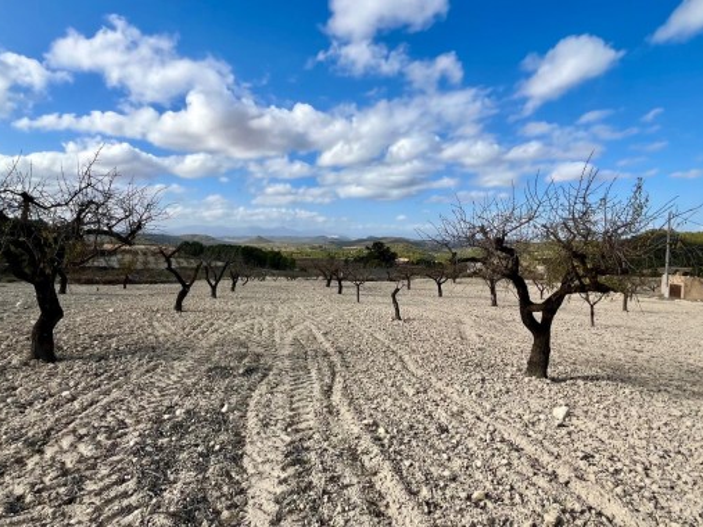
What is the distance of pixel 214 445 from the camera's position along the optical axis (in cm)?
557

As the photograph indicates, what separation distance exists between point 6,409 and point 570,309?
2965 cm

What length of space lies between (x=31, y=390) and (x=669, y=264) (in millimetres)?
43960

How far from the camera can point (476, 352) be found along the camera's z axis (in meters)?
12.4

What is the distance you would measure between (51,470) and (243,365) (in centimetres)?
514

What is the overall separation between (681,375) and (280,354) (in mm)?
9311

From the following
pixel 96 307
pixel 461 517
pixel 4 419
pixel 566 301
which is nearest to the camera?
pixel 461 517

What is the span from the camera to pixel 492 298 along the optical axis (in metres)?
29.9

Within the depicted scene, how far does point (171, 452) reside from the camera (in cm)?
532

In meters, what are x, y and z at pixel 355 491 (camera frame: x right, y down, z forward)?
(0.04, 2.21, 4.58)

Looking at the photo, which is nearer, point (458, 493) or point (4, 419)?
point (458, 493)

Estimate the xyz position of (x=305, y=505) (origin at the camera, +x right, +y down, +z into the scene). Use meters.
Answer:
(-0.42, 2.21, 4.31)

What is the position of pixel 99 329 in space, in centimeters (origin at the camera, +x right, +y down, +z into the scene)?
(-747, 196, 1401)

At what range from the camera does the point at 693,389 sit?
9437 mm

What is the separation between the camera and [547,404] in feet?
24.9

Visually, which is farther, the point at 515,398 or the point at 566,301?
the point at 566,301

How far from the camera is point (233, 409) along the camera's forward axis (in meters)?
6.93

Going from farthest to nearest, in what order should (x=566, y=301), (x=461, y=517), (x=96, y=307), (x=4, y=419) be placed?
(x=566, y=301)
(x=96, y=307)
(x=4, y=419)
(x=461, y=517)

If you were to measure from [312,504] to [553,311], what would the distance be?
652 centimetres

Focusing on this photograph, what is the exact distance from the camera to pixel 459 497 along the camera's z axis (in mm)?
4543

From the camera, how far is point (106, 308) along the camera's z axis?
20548 mm

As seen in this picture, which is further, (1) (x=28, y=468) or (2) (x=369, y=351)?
(2) (x=369, y=351)

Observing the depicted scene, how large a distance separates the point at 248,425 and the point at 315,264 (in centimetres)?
5418
